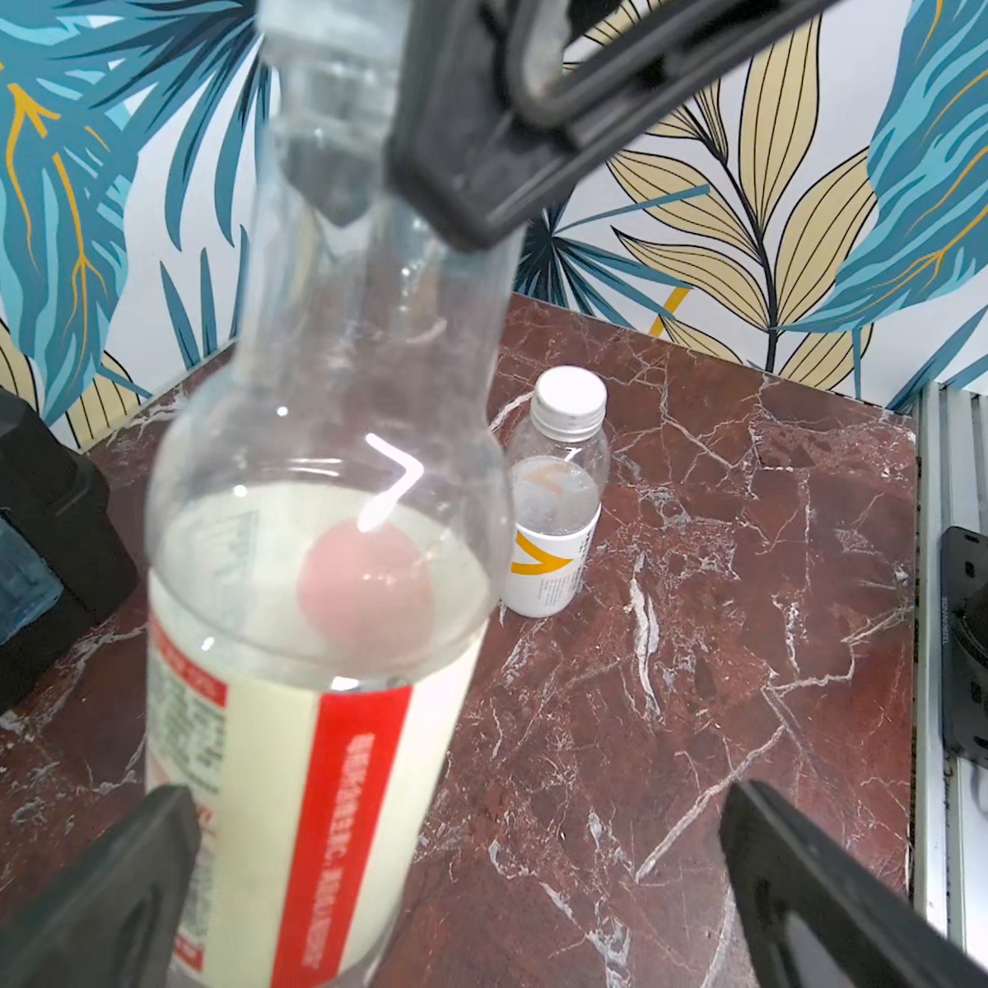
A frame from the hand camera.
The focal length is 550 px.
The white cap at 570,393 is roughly 3.9 centimetres across.
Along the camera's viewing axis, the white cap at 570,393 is 30.6 centimetres out.
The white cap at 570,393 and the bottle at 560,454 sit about 3.4 centimetres from each other.
